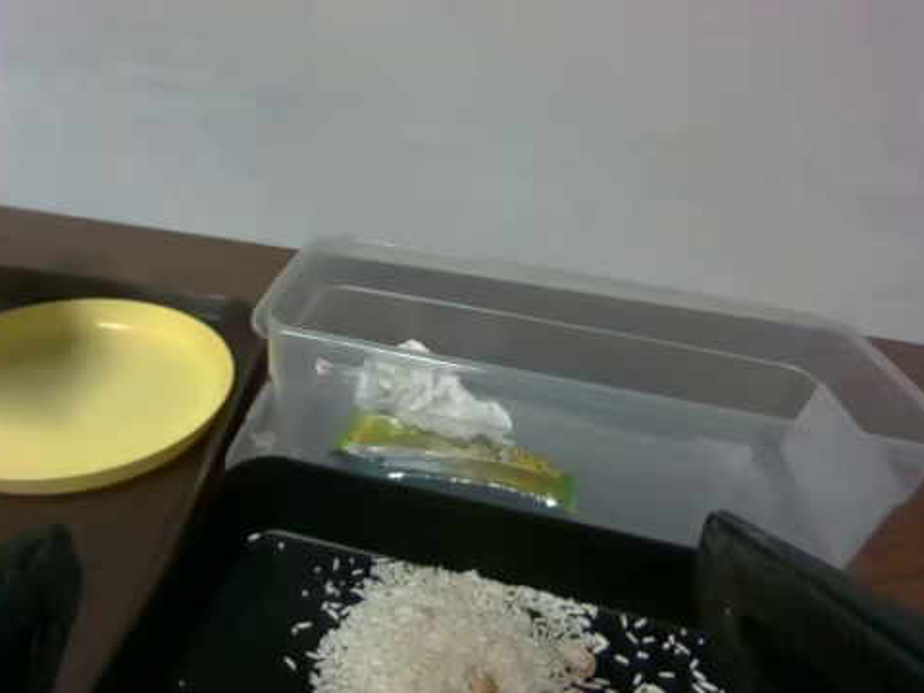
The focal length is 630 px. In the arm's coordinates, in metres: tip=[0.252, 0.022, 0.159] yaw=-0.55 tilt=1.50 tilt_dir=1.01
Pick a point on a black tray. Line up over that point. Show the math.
Black tray: at (210, 641)
Going straight down, the gripper lands: below the image
Offset right in the image ≈ -0.055 m
Offset up in the image ≈ 0.100 m
Image right, in the arm's axes = (cos(yaw), sin(yaw)) = (cos(-0.55), sin(-0.55)) = (0.853, -0.523)
Image up, in the arm's axes = (-sin(yaw), cos(yaw)) = (0.523, 0.853)
Move = offset right · image right + offset up · image up = -0.055 · (0.853, -0.523) + 0.100 · (0.523, 0.853) = (0.005, 0.114) m
Goal = tip + move = (0.252, 0.022) + (0.005, 0.114) = (0.257, 0.136) m
Length of the move = √(0.005² + 0.114²) = 0.114 m
Already lined up (within 0.02 m)? 0.114 ≥ 0.02, so no
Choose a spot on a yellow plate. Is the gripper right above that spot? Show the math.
Yellow plate: at (47, 405)
Going straight down, the gripper lands: below the image
Offset right in the image ≈ -0.183 m
Offset up in the image ≈ 0.237 m
Image right, in the arm's axes = (cos(yaw), sin(yaw)) = (cos(-0.55), sin(-0.55)) = (0.853, -0.523)
Image up, in the arm's axes = (-sin(yaw), cos(yaw)) = (0.523, 0.853)
Move = offset right · image right + offset up · image up = -0.183 · (0.853, -0.523) + 0.237 · (0.523, 0.853) = (-0.032, 0.298) m
Goal = tip + move = (0.252, 0.022) + (-0.032, 0.298) = (0.220, 0.320) m
Length of the move = √((-0.032)² + 0.298²) = 0.300 m
Lined up (within 0.02 m)? 0.300 ≥ 0.02, so no
